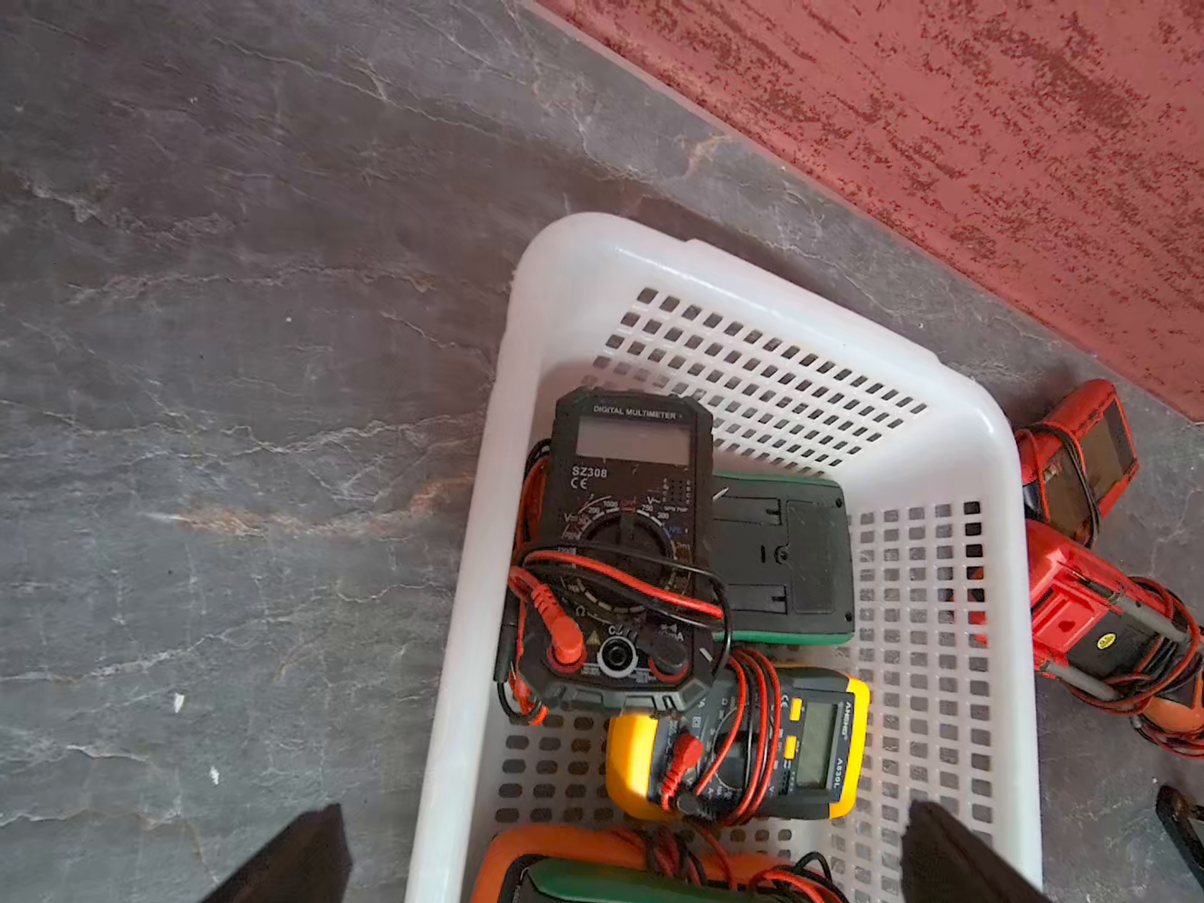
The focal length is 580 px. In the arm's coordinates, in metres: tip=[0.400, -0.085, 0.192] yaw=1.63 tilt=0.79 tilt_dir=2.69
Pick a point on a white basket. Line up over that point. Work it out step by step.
White basket: pixel (645, 311)
Going straight down, the gripper lands at: (438, 712)
Offset right in the image ≈ 0.058 m
Offset up in the image ≈ 0.150 m
Image right, in the arm's axes = (cos(yaw), sin(yaw)) = (cos(1.63), sin(1.63)) = (-0.059, 0.998)
Image up, in the arm's axes = (-sin(yaw), cos(yaw)) = (-0.998, -0.059)
Move = offset right × image right + offset up × image up = 0.058 × (-0.059, 0.998) + 0.150 × (-0.998, -0.059) = (-0.153, 0.049) m
Goal = tip + move = (0.400, -0.085) + (-0.153, 0.049) = (0.247, -0.036) m
Distance to move = √((-0.153)² + 0.049²) = 0.161 m
Lined up to begin with (within 0.02 m)? 0.161 ≥ 0.02, so no
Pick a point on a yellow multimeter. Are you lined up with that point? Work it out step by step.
Yellow multimeter: pixel (822, 695)
Going straight down, the gripper lands at: (438, 712)
Offset right in the image ≈ 0.177 m
Offset up in the image ≈ 0.004 m
Image right, in the arm's axes = (cos(yaw), sin(yaw)) = (cos(1.63), sin(1.63)) = (-0.059, 0.998)
Image up, in the arm's axes = (-sin(yaw), cos(yaw)) = (-0.998, -0.059)
Move = offset right × image right + offset up × image up = 0.177 × (-0.059, 0.998) + 0.004 × (-0.998, -0.059) = (-0.014, 0.176) m
Goal = tip + move = (0.400, -0.085) + (-0.014, 0.176) = (0.386, 0.091) m
Distance to move = √((-0.014)² + 0.176²) = 0.177 m
Lined up (within 0.02 m)? 0.177 ≥ 0.02, so no
